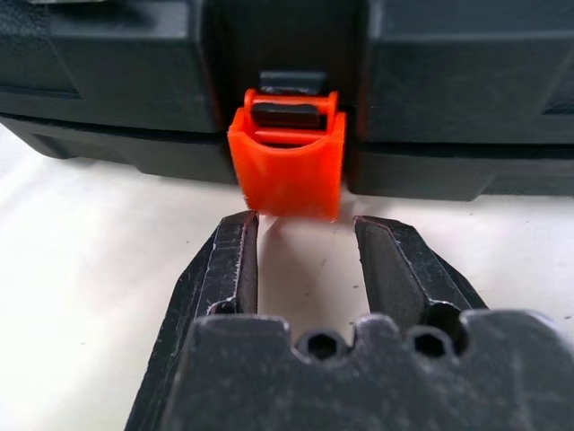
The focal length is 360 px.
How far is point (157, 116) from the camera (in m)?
0.086
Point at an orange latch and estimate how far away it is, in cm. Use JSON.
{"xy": [287, 162], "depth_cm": 8.3}
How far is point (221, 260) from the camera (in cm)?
7.2
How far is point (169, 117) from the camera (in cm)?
8.5
